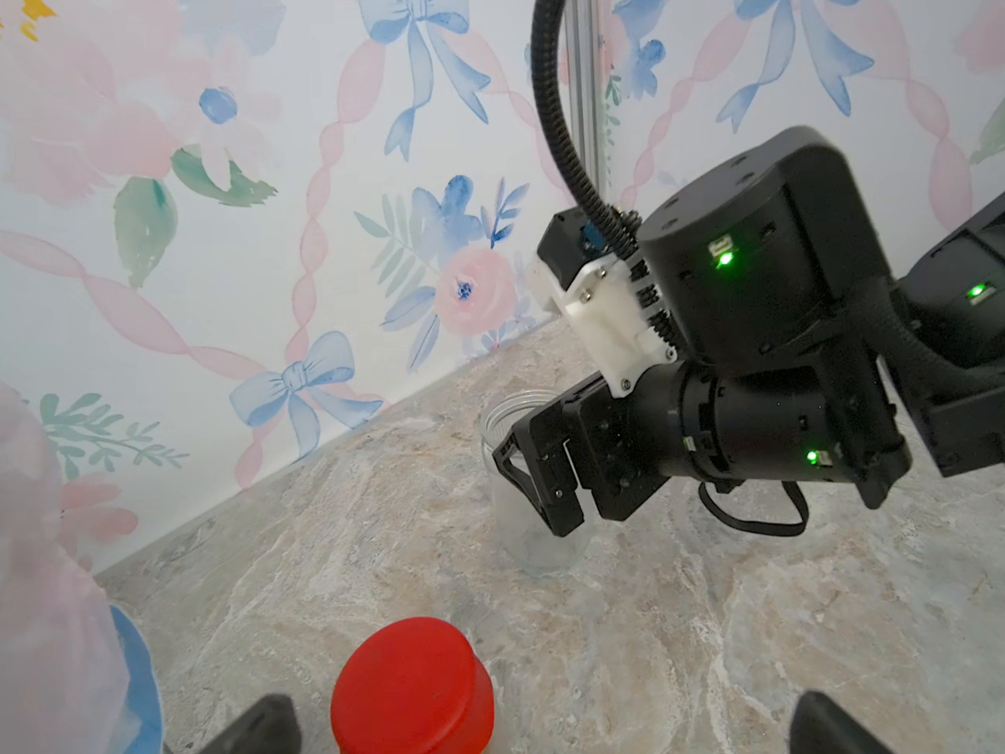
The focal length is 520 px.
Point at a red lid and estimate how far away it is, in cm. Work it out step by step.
Pixel: (414, 695)
Edges: (333, 732), (492, 692)
Size in pixels = √((492 - 333)² + (732 - 692)²) = 164 px
Physical size ≈ 6.7 cm
Depth = focal length · physical size / size in pixels = 520 · 6.7 / 164 = 21.2 cm
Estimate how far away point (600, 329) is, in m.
0.265
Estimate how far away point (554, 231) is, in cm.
26.2
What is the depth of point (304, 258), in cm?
56.1
